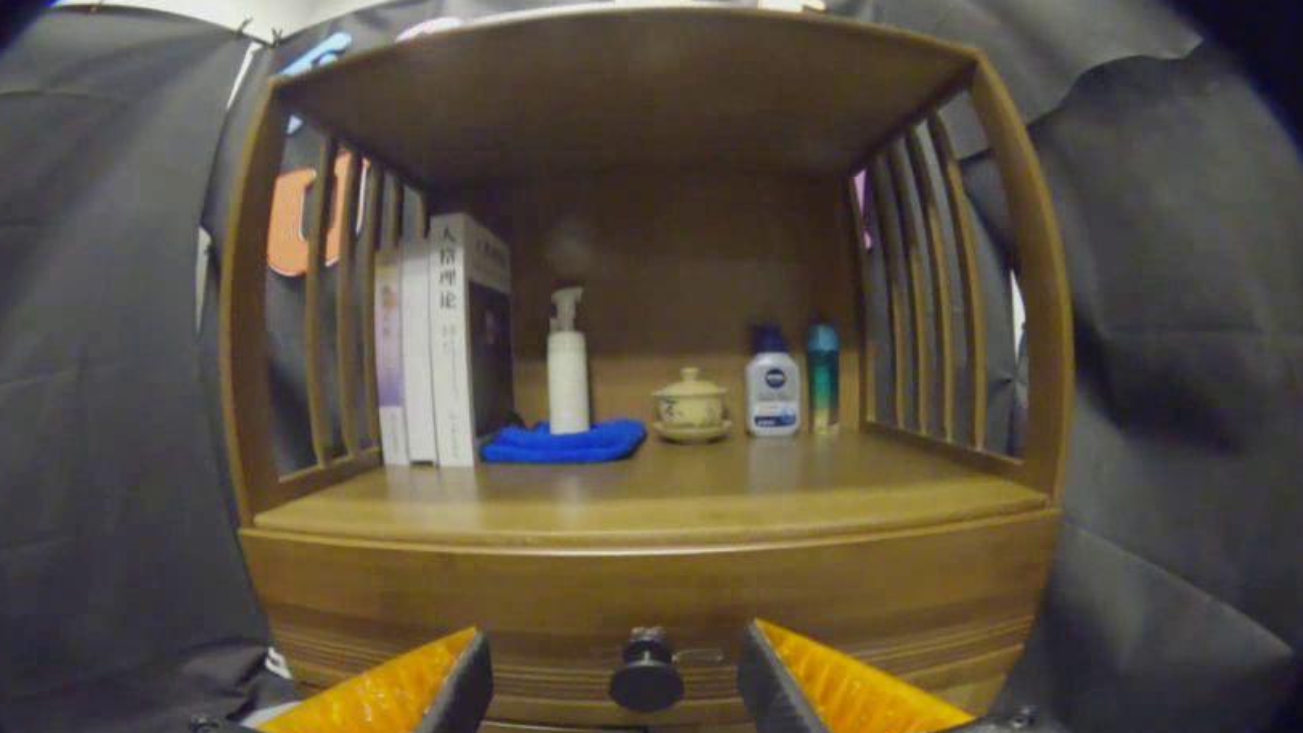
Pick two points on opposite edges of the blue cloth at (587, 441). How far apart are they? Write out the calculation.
Actual size ~ 15.4 cm
Edges: (483, 447), (644, 438)
Size in pixels = sqrt((644 - 483)**2 + (447 - 438)**2) = 161 px
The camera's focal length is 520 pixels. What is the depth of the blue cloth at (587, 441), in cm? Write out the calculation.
Distance = focal length * actual size / size in pixels = 520 * 15.4 / 161 = 49.7 cm
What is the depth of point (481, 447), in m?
0.480
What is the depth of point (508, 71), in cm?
30.4
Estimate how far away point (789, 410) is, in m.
0.556
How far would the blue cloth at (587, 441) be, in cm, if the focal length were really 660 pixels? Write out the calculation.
Distance = focal length * actual size / size in pixels = 660 * 15.4 / 161 = 63.1 cm
